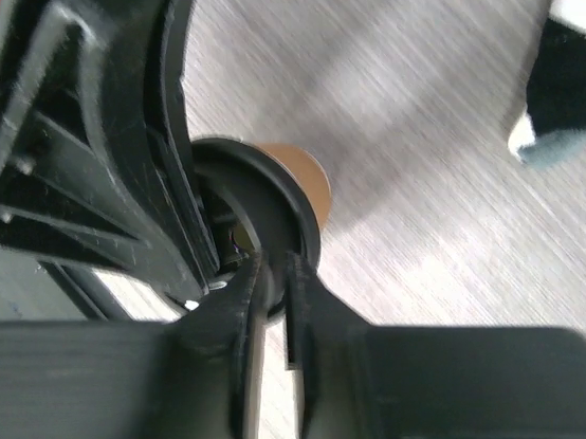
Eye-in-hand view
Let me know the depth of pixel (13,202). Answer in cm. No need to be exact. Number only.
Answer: 12
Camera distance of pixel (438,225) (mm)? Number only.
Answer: 243
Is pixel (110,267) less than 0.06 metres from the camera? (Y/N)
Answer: N
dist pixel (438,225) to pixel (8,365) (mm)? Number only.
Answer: 236
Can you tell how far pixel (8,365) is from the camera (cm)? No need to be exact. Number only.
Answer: 3
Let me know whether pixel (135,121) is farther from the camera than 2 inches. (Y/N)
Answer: Y
